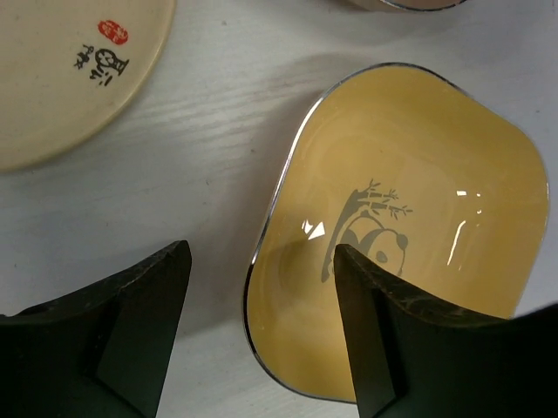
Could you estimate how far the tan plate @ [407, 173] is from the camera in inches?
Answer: roughly 7.0 in
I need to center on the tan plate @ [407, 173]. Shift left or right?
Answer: right
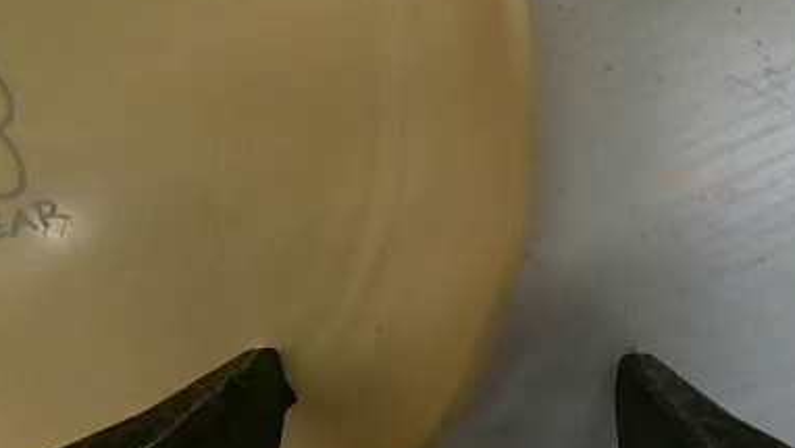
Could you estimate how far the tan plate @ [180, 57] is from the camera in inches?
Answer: roughly 5.2 in
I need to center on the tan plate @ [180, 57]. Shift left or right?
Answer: left
